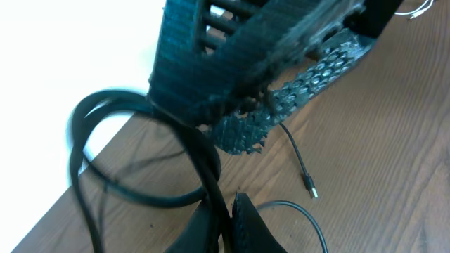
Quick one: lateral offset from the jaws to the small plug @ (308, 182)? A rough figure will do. right: 0.12 metres
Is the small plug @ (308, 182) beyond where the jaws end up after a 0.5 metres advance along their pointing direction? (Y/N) N
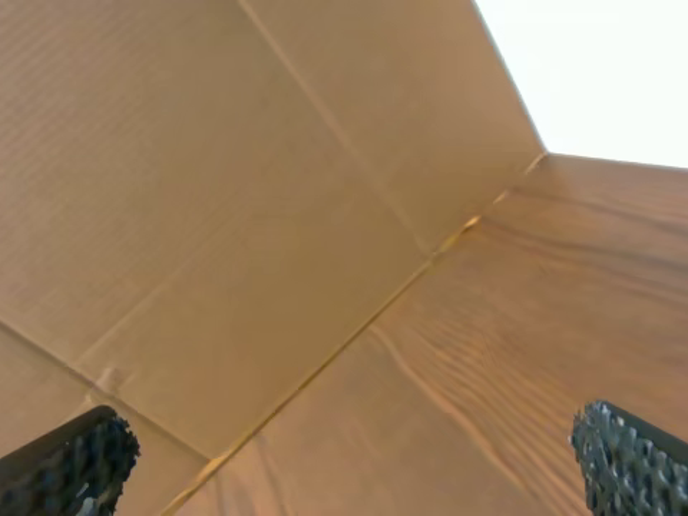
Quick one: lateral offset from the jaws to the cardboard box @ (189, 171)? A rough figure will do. left: 0.16 metres
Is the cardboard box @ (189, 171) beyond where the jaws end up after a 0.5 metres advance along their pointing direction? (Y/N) N
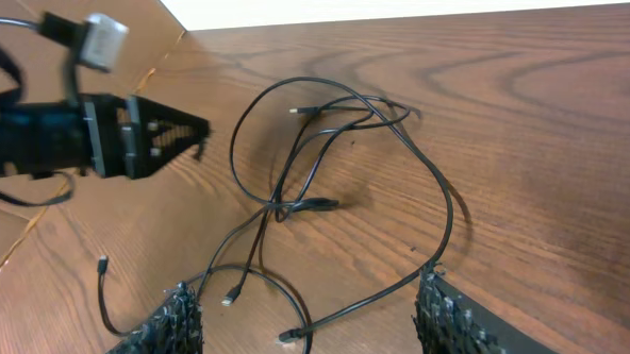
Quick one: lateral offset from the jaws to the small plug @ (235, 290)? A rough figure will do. left: 0.07 metres
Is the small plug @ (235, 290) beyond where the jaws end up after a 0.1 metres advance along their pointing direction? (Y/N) Y
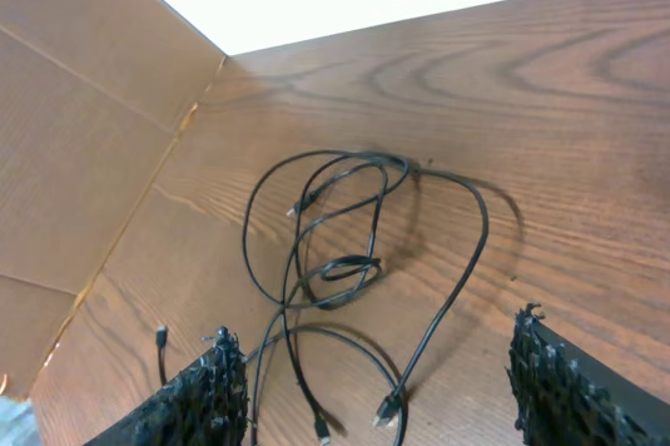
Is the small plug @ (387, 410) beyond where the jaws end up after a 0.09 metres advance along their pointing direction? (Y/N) Y
